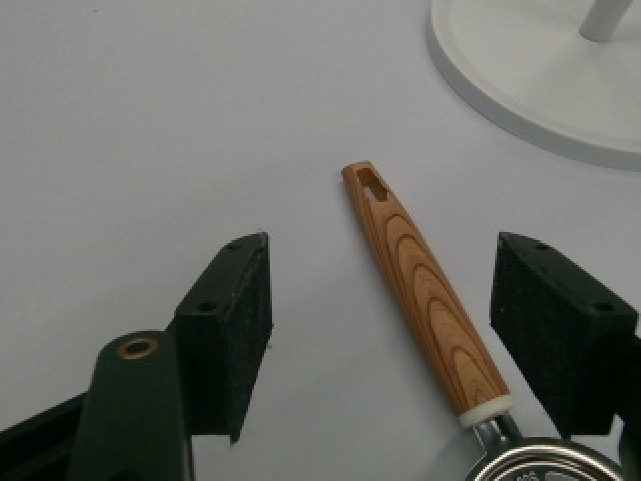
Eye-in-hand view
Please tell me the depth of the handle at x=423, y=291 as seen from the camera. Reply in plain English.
The image puts the handle at x=423, y=291 at a depth of 16.2cm.
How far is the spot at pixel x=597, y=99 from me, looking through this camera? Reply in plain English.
In this image, the depth of the spot at pixel x=597, y=99 is roughly 23.6cm.
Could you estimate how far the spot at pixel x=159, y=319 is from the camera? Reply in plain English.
The spot at pixel x=159, y=319 sits 17.4cm from the camera.
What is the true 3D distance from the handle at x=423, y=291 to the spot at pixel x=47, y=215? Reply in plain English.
Between the handle at x=423, y=291 and the spot at pixel x=47, y=215, the distance is 16.9cm.
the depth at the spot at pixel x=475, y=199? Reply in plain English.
From the viewpoint of this photo, the spot at pixel x=475, y=199 is 20.7cm away.
